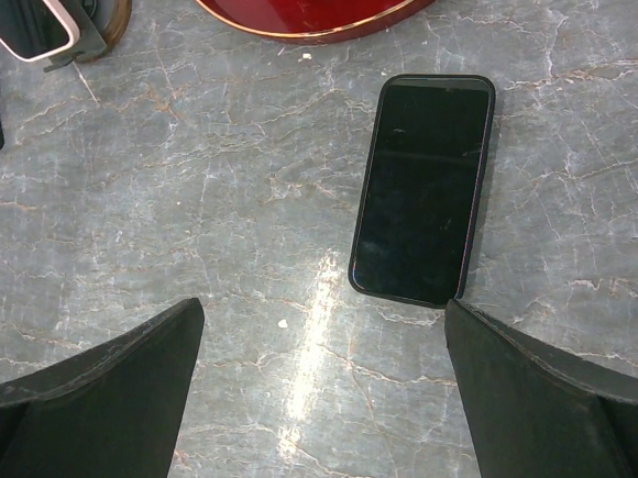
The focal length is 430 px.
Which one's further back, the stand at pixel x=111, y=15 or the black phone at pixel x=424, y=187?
The stand.
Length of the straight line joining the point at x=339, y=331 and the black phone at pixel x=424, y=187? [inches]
~4.4 in.
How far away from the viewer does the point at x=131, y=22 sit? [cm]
~40.3 cm.
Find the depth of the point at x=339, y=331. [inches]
~11.6 in.
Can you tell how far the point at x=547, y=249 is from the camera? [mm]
~256 mm.
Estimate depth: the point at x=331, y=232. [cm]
~30.7 cm.
